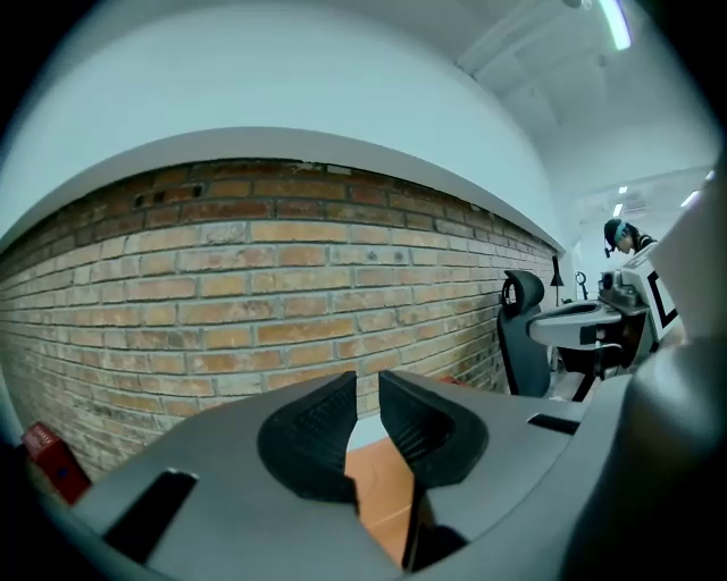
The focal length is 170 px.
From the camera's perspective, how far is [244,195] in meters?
0.320

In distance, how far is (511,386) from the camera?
412 mm

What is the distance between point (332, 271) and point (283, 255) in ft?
0.384

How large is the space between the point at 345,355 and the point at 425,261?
1.175ft

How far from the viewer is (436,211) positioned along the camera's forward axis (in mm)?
537

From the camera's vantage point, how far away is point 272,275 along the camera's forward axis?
1.140ft

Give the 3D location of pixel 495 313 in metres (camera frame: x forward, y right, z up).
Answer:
(0.671, 0.600, -0.111)

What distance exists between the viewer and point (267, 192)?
1.117ft

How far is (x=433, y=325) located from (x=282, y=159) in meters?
0.626

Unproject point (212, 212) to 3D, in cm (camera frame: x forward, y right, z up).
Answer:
(29.3, -34.2, 17.4)

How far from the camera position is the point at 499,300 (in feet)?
2.250

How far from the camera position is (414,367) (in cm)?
48.1

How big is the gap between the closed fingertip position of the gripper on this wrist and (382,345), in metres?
0.350

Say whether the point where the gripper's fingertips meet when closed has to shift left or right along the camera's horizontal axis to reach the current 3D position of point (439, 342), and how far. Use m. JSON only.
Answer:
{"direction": "right", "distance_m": 0.236}

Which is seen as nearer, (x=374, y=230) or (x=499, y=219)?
(x=374, y=230)

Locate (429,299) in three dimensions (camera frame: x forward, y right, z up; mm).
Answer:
(512, 202, -29)

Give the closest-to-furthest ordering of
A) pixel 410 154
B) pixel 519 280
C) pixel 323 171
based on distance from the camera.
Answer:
pixel 410 154, pixel 323 171, pixel 519 280

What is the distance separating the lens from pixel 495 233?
0.697 meters

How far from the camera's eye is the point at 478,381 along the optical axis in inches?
24.47

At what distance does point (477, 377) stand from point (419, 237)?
63.8 cm

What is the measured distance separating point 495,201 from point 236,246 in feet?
2.770

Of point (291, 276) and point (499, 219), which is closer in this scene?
point (291, 276)

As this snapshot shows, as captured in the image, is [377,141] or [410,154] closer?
[377,141]

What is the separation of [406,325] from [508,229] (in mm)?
858

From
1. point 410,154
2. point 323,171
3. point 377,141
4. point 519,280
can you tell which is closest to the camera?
point 377,141

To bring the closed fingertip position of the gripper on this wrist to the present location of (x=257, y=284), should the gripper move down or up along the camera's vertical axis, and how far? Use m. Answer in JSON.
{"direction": "up", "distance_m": 0.065}

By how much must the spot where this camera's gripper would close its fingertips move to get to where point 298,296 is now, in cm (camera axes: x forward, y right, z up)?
(25.8, -15.6, 3.7)
